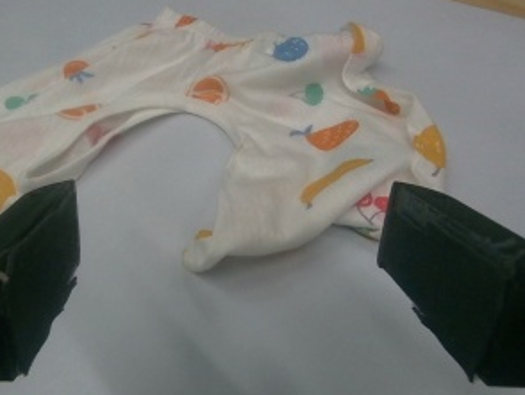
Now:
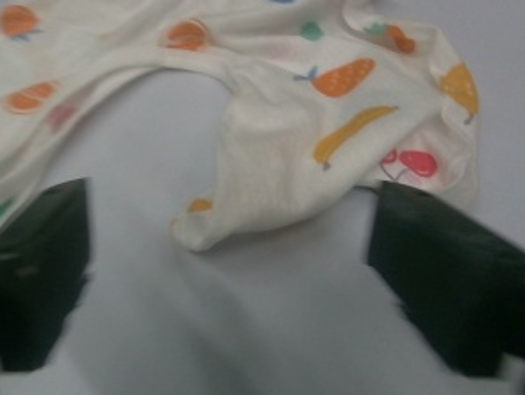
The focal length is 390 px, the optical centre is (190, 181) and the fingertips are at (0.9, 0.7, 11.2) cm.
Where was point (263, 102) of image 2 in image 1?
[260, 155]
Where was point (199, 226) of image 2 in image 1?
[202, 250]
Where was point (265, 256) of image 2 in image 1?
[256, 278]
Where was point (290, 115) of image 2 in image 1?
[282, 165]
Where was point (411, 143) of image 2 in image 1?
[385, 190]
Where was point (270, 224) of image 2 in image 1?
[260, 250]
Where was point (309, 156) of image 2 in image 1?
[296, 197]
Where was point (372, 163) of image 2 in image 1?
[348, 205]
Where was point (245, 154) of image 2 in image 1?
[241, 194]
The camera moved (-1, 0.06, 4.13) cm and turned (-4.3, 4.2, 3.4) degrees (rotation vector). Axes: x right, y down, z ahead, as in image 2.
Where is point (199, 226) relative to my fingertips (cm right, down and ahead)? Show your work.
Same point in image 1: (202, 250)
Lens distortion: small
With the camera's turn undone = (202, 250) rotated by (4.3, -4.2, -3.4) degrees = (177, 220)
Disparity in x = 177 - 199 = -22 px
Pixels from centre = 177 - 190 = -13 px
Depth = (focal length * move right - pixels from centre * move ahead) / disparity = (390 * (-1) - (-13) * 4.13) / (-22) = (-390 - (-53.69)) / (-22) = -336.31 / (-22) = 15.3 cm
Right of the camera = (x - centre x) * depth / focal length = (199 - 190) * 15.3 / 390 = 0.4 cm
Down from the camera = (y - centre y) * depth / focal length = (226 - 181) * 15.3 / 390 = 1.8 cm
From the fingertips = (right, down, depth) - fingertips = (0.4, 1.8, 15.3) - (0.9, 0.7, 11.2) = (-0.5, 1.1, 4.1) cm
Would closing now pinch that exact spot? no
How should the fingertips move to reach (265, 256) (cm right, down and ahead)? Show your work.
Same point in image 1: (256, 278)
Lens distortion: small
With the camera's turn undone = (256, 278) rotated by (4.3, -4.2, -3.4) degrees = (231, 244)
Disparity in x = 231 - 265 = -34 px
Pixels from centre = 231 - 190 = 41 px
Depth = (focal length * move right - pixels from centre * move ahead) / disparity = (390 * (-1) - 41 * 4.13) / (-34) = (-390 - 169.33) / (-34) = -559.33 / (-34) = 16.5 cm
Right of the camera = (x - centre x) * depth / focal length = (265 - 190) * 16.5 / 390 = 3.2 cm
Down from the camera = (y - centre y) * depth / focal length = (256 - 181) * 16.5 / 390 = 3.2 cm
From the fingertips = (right, down, depth) - fingertips = (3.2, 3.2, 16.5) - (0.9, 0.7, 11.2) = (2.3, 2.5, 5.3) cm
Would closing now pinch that exact spot? no
